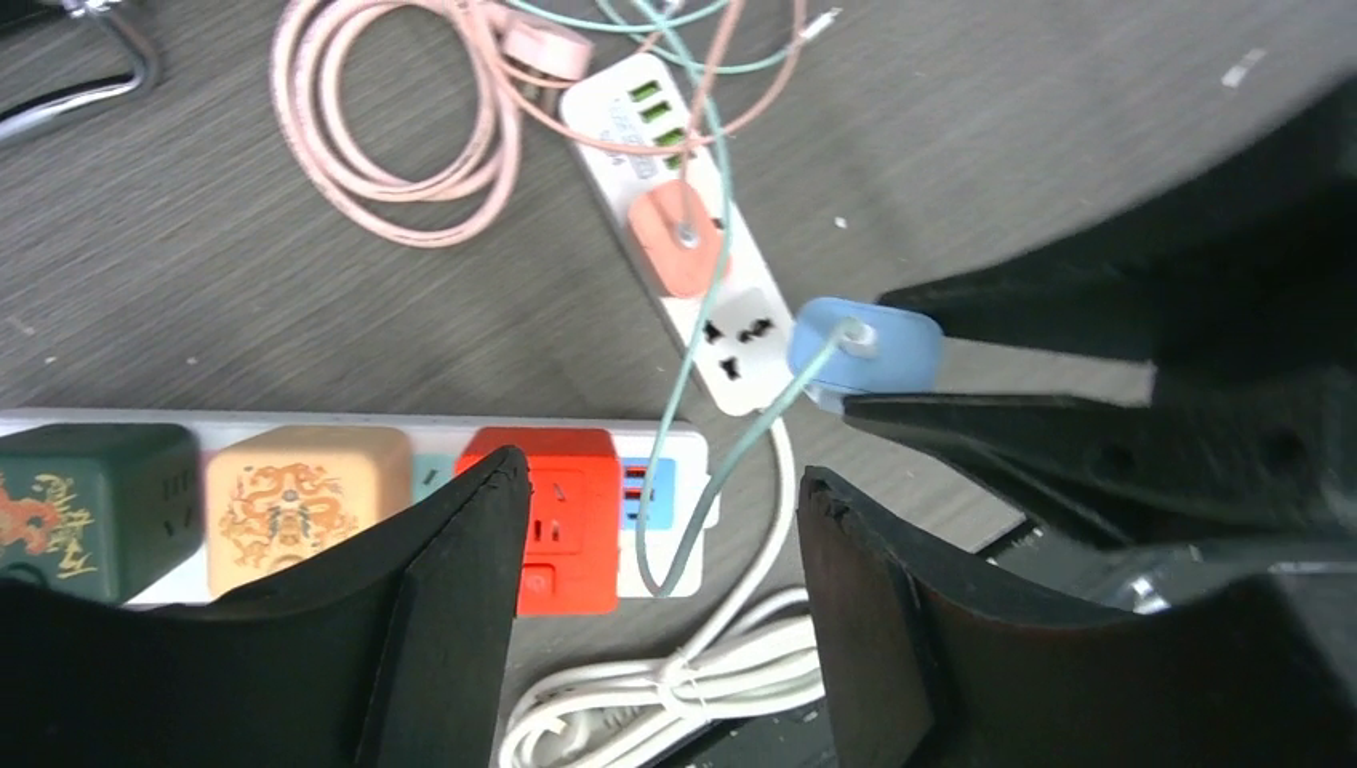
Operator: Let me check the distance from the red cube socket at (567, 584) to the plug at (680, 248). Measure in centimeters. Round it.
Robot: ~13 cm
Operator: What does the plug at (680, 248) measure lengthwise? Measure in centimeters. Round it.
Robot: Maybe 4 cm.
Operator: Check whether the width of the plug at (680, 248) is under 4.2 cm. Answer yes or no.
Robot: yes
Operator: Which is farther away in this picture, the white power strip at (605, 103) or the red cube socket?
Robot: It would be the white power strip.
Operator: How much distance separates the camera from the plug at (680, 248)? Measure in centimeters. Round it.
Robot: Estimated at 26 cm.
